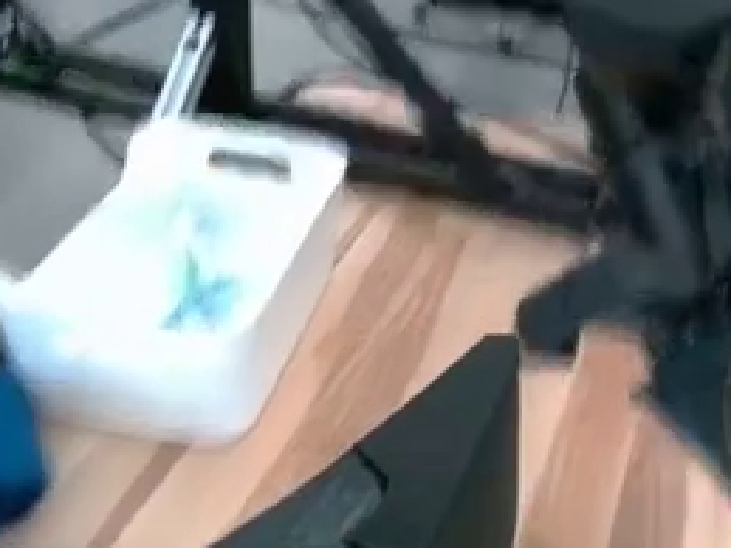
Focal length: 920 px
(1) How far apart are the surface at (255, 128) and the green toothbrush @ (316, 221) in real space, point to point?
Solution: Not found
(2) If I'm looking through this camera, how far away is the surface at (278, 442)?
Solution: Roughly 20.0 inches
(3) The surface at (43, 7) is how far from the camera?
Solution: Roughly 121.5 inches
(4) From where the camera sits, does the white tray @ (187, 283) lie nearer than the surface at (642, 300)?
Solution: No
